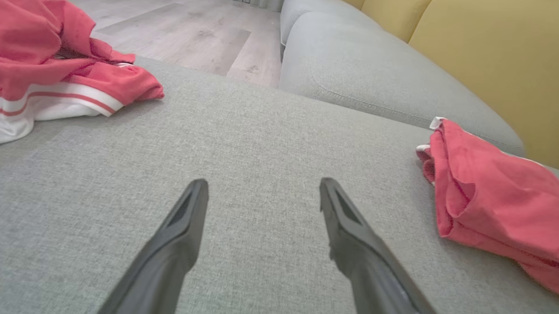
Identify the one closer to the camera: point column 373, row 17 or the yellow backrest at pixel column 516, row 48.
yellow backrest at pixel column 516, row 48
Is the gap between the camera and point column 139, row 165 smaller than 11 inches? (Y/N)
Y
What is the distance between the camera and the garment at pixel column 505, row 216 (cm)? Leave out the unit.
21.3
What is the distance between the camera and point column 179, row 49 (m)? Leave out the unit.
1.519
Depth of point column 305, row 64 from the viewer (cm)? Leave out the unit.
73.5
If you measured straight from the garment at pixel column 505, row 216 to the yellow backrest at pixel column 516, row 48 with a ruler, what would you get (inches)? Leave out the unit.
35.7
